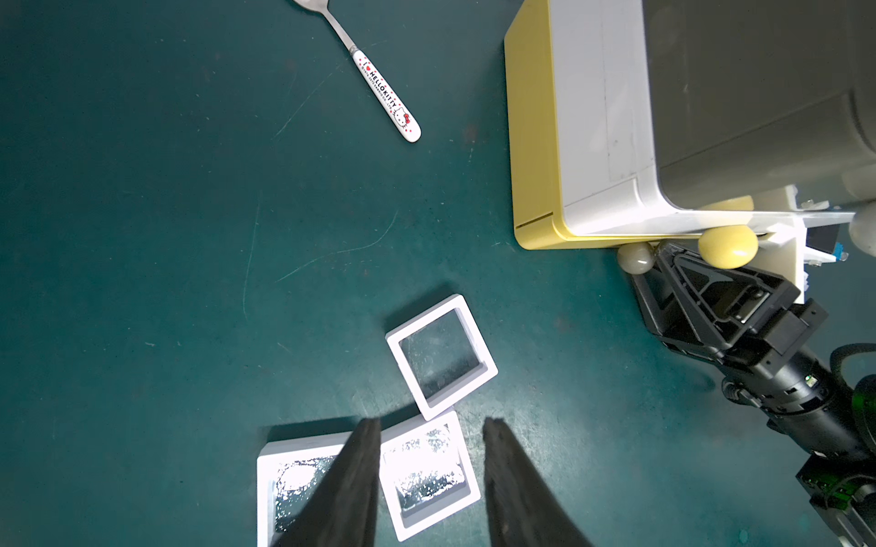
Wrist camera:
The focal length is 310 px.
**Question:** The spoon sideways from the fingers: how far? Answer in a sentence.
**Answer:** Measured sideways from the fingers, the position of the spoon is 0.028 meters to the left.

**Question:** Ignoring left-right and up-down, how far ahead of the fingers along the tool axis is the spoon? Answer in a sentence.
**Answer:** The axial distance from the jaws to the spoon is 0.218 meters.

**Question:** On the wrist camera, does the arm need to shift up or down to be pointed dead at the spoon? Answer in a sentence.
**Answer:** To face the spoon head-on, the arm should shift in its camera frame up.

